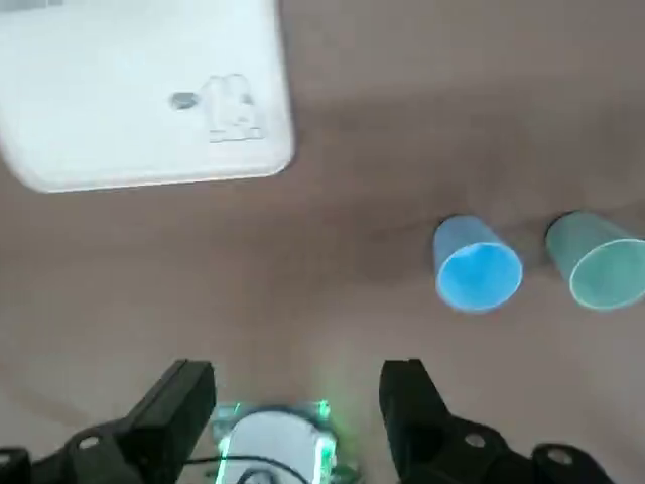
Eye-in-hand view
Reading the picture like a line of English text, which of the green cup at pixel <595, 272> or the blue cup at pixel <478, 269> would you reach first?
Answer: the blue cup
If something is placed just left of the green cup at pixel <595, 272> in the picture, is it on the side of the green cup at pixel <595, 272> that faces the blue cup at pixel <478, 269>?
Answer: yes
